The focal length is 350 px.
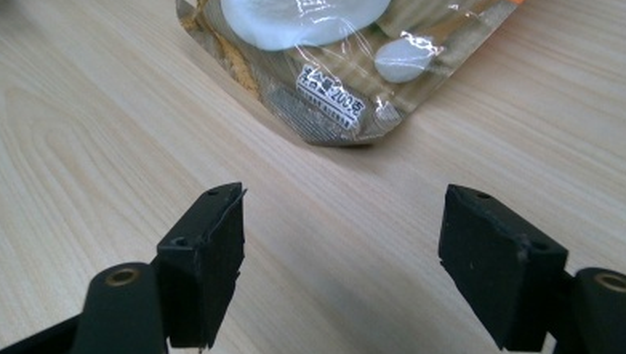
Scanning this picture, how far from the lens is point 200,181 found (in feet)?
0.518

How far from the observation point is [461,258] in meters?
0.087

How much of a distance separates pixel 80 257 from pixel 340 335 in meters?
0.114

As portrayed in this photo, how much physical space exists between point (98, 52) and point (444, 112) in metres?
0.204

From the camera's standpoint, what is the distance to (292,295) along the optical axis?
0.424 feet

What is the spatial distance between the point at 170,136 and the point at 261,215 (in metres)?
0.067

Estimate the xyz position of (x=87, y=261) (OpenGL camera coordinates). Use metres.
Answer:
(-0.096, -0.036, -0.145)

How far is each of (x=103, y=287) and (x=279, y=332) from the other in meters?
0.077

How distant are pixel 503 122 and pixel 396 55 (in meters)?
0.057

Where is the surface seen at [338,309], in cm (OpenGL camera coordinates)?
(0.9, -4.8, -12.5)

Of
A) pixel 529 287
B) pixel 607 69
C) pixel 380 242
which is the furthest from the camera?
pixel 607 69

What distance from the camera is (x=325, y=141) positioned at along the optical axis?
0.154 metres

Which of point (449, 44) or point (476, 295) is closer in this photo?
point (476, 295)

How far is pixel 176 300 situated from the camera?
0.067 metres

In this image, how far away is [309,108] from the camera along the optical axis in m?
0.155

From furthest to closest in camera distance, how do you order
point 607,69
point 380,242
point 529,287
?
point 607,69
point 380,242
point 529,287

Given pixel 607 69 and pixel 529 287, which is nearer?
pixel 529 287

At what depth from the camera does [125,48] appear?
21.0 cm

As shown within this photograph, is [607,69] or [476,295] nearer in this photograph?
[476,295]

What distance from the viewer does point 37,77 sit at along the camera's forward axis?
0.207 m

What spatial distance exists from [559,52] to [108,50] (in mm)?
250

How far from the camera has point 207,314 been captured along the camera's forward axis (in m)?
0.069

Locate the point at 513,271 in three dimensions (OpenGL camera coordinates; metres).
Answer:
(0.039, -0.019, -0.069)
